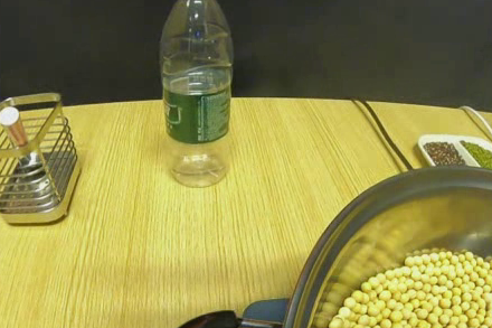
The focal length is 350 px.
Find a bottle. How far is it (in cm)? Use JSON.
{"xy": [196, 45], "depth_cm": 26.3}
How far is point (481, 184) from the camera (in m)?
0.180
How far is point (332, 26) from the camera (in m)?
0.489
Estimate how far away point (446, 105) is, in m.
0.617
